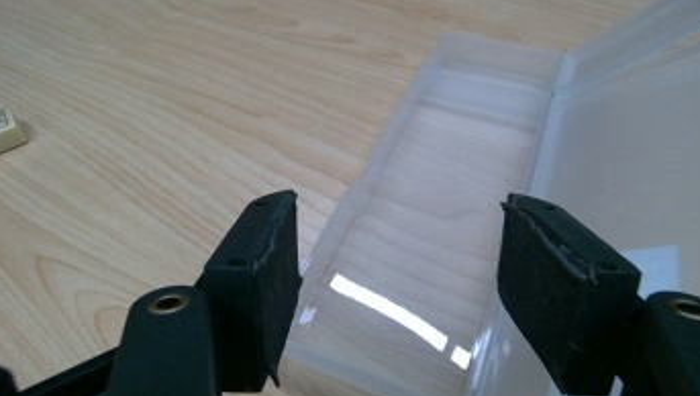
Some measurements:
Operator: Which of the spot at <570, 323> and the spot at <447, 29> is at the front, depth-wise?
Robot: The spot at <570, 323>.
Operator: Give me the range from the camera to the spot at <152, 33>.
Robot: 32.8 cm.
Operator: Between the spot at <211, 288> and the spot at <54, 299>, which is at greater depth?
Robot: The spot at <54, 299>.
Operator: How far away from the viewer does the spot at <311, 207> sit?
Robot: 21.3 cm.
